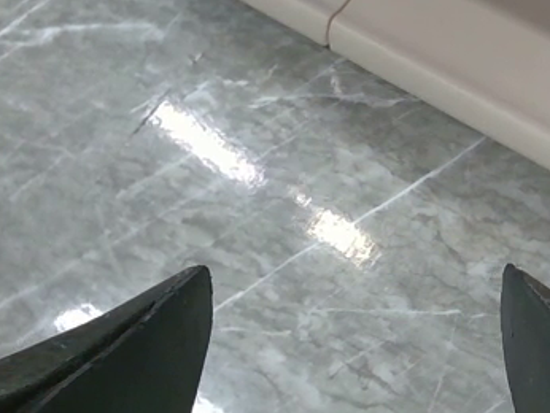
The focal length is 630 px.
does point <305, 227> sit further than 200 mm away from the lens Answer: Yes
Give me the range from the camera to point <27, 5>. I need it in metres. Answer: About 0.516 m
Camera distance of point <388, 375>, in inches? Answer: About 14.7 in
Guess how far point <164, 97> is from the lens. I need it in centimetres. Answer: About 46.5 cm
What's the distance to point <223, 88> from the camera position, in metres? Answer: About 0.456 m
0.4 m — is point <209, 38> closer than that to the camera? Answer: No
